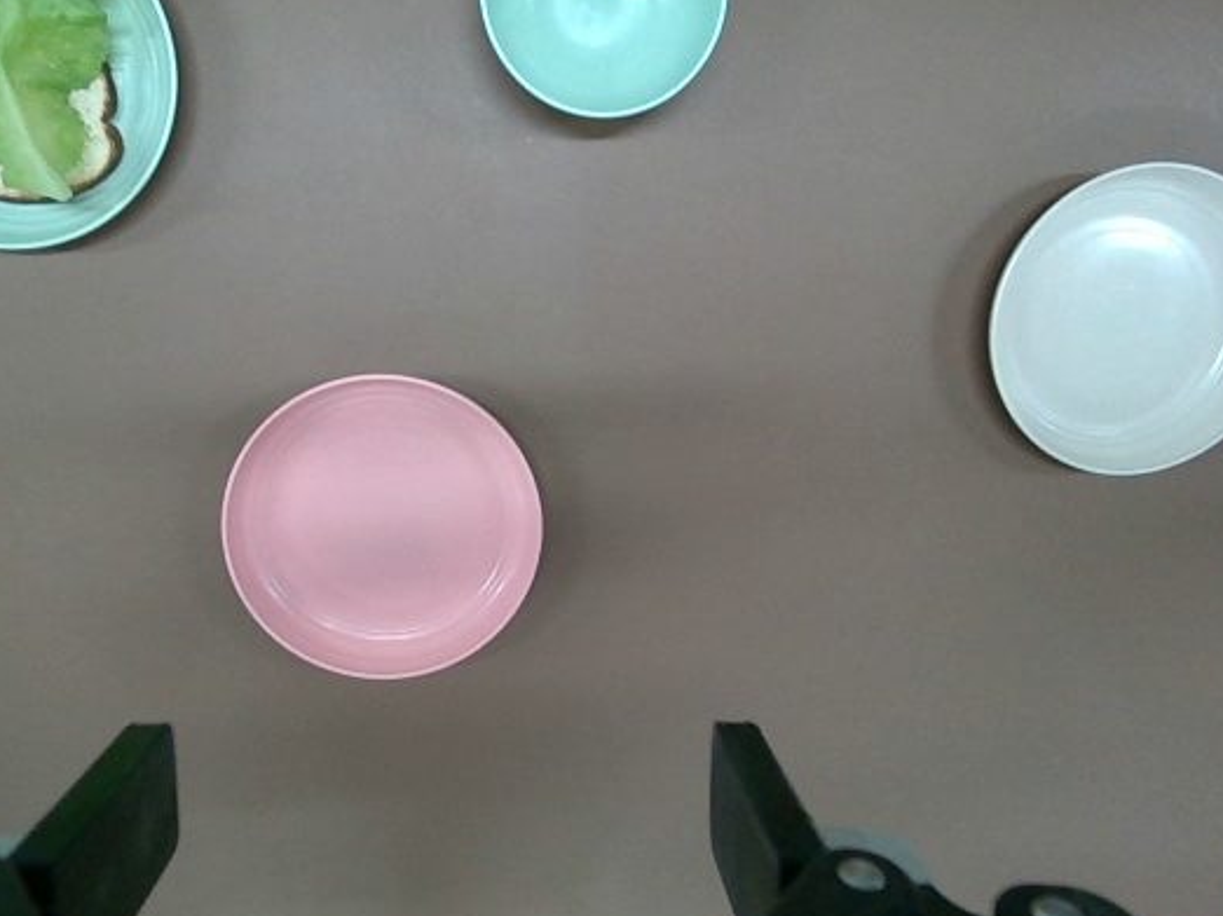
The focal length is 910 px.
I want to know how far the pink plate is from the camera. In cm, please.
=> 58.6
Can I get the width of the pink plate in cm?
=> 19.7
